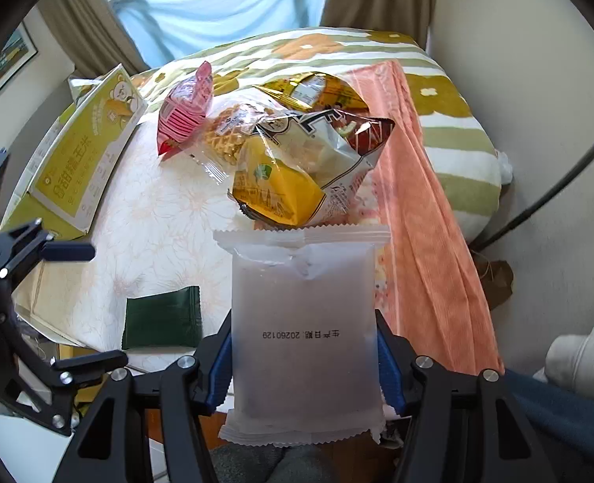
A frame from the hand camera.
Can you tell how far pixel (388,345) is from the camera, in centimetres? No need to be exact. About 8 centimetres from the camera.
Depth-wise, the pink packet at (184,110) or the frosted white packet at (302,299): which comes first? The frosted white packet is closer.
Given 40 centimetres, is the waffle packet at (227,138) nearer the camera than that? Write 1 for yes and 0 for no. 1
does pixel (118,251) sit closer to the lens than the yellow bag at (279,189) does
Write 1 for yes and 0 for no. 0
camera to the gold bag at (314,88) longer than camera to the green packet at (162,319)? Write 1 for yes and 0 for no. 1
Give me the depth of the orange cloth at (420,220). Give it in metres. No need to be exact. Approximately 0.14 metres.
